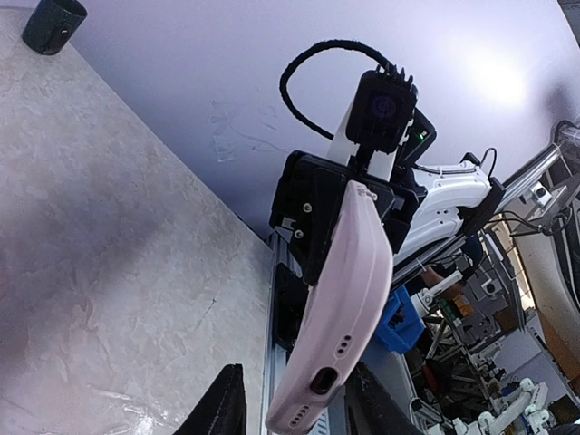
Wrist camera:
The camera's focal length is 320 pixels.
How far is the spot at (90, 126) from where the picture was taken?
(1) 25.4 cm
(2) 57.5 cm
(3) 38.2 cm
3
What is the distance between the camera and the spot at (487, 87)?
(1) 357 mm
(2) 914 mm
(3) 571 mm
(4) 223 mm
3
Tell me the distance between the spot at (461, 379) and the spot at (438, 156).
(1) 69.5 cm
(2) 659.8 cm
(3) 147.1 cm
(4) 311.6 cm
4
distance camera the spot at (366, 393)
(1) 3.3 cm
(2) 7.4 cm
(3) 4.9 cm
2
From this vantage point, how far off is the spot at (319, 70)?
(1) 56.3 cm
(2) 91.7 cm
1
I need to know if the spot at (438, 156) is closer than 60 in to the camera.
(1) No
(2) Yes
2
